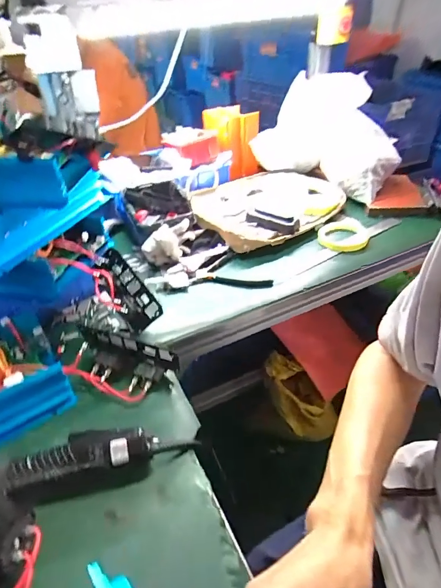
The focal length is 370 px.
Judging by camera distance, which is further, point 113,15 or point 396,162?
point 396,162

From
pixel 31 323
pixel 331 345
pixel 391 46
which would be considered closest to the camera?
pixel 31 323

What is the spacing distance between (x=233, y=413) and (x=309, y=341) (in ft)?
1.114

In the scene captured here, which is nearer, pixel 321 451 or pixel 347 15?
pixel 347 15

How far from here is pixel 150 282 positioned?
623mm

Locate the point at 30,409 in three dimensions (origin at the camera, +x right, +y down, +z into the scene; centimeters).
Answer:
(-22.6, 13.7, 44.1)

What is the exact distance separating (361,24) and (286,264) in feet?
7.173

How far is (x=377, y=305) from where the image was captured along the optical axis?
3.686ft

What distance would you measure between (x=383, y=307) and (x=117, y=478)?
972 millimetres

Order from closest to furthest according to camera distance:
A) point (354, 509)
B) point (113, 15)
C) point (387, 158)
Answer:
point (354, 509), point (113, 15), point (387, 158)

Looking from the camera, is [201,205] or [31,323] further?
[201,205]

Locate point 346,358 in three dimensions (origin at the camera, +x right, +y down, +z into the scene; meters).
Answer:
(0.392, 0.201, 1.148)

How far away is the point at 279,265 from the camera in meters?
0.668

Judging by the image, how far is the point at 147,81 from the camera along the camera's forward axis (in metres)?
1.381

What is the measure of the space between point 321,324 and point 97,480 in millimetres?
893

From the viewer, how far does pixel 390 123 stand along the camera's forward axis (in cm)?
151.8

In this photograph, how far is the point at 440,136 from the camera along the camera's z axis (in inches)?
62.71

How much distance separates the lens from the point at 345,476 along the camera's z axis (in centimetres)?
30.4

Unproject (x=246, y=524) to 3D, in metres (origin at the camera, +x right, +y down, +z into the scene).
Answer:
(0.077, 0.692, 1.110)

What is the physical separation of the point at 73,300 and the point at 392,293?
904 millimetres

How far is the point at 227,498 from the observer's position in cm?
114.6

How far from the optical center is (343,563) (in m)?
0.243

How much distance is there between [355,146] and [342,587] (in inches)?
31.37
